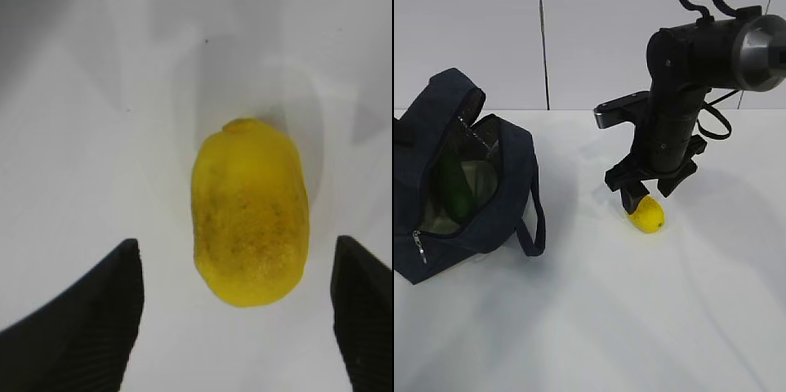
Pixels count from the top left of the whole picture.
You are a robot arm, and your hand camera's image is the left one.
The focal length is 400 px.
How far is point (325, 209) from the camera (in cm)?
16.8
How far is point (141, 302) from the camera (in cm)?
11.7
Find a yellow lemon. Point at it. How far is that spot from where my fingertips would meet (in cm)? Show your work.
Where the fingertips would meet: at (235, 265), depth ≈ 12.1 cm
Yellow lemon: at (250, 212), depth ≈ 12.5 cm
Forward = object depth − fingertip depth = 12.5 − 12.1 = 0.4 cm
Right of the fingertips ≈ 0.5 cm
Down from the fingertips ≈ -1.6 cm
Distance = √(forward² + right² + down²) = √(0.4² + 0.5² + (-1.6)²) = 1.7 cm
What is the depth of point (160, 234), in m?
0.170
